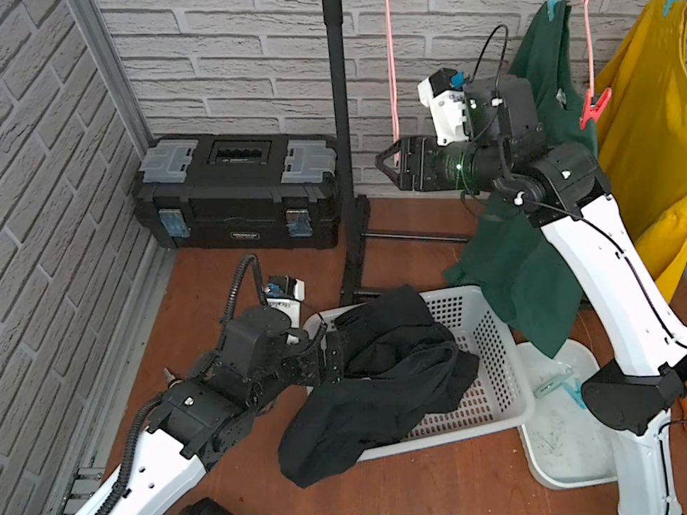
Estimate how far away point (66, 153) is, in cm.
87.1
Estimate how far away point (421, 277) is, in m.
1.09
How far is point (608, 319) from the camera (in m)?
0.52
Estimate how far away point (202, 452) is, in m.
0.50
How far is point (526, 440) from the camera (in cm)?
81.3
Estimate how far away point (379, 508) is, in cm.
80.7
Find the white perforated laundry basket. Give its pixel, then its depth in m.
(496, 394), 0.903 m
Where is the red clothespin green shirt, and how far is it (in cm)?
(594, 112), 57.0 cm
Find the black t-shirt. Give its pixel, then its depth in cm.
(399, 366), 77.7 cm
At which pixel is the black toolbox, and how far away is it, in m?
(200, 191), 1.006 m
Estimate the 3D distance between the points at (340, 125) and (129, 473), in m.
0.55
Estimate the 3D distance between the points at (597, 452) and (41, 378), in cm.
91.5
